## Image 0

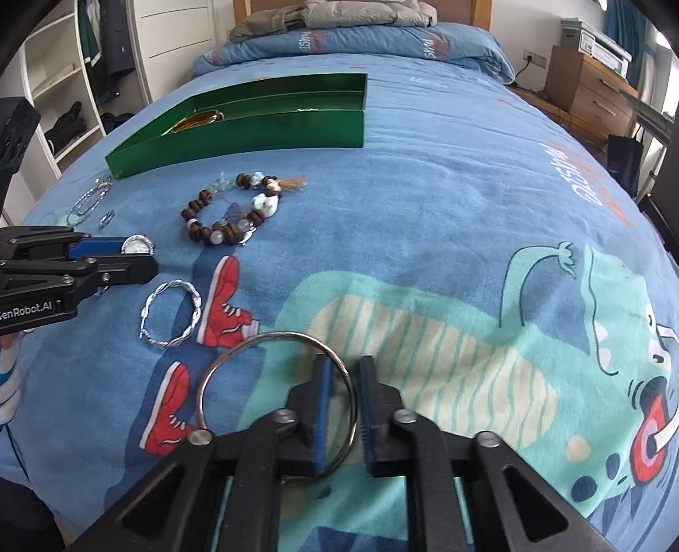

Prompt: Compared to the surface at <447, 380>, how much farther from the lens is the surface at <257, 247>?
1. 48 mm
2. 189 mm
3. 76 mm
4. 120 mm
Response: 1

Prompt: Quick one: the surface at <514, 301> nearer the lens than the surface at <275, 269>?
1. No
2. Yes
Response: 2

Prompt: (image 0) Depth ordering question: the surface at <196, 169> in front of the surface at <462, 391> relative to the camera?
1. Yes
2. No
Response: 2

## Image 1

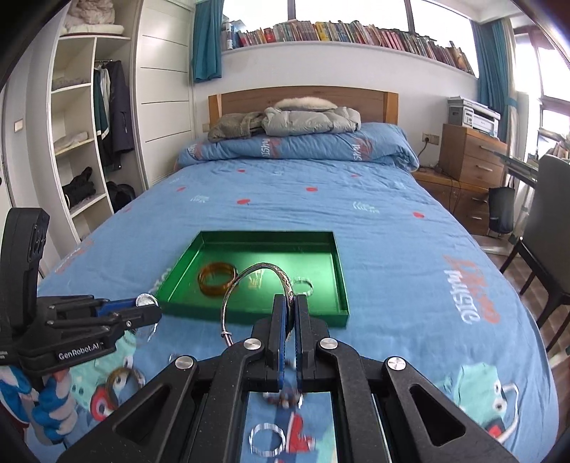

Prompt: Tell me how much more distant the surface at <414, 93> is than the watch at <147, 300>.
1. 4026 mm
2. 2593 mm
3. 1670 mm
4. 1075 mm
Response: 4

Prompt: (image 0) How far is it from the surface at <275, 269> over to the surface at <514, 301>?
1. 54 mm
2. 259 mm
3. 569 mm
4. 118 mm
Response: 4

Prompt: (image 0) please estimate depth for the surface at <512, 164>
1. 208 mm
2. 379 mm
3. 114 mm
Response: 1

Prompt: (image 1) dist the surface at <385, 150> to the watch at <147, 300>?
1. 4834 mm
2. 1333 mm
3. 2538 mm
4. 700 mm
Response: 2

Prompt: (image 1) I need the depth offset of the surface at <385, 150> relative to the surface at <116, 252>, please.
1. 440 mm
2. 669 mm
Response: 2

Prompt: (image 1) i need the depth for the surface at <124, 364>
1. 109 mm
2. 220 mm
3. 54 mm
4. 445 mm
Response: 2

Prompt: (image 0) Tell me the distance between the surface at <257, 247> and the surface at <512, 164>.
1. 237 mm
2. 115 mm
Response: 1

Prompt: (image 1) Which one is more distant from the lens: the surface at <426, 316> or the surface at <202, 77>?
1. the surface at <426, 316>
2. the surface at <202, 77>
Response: 2

